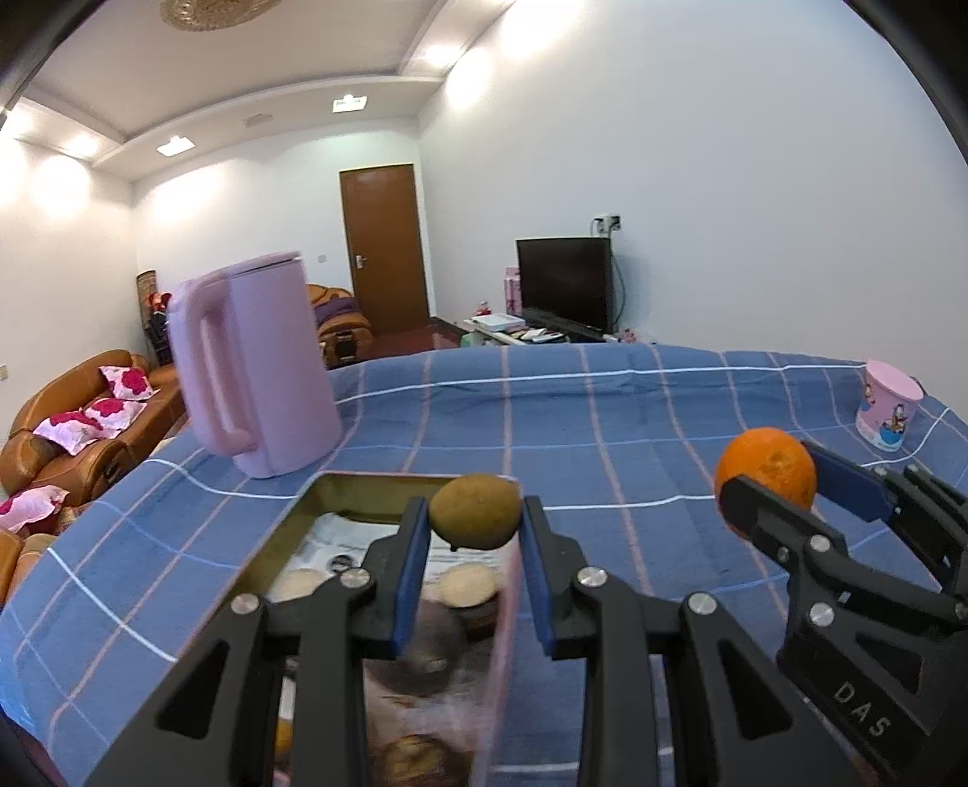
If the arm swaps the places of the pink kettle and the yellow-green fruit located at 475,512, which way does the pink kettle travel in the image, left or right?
right
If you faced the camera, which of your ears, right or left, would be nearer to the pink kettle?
right
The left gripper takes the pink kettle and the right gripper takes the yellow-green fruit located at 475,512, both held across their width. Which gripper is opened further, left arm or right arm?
left arm
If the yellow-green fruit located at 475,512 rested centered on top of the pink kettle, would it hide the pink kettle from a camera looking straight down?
no
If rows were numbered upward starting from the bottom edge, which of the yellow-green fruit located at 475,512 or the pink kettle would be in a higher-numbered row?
the pink kettle
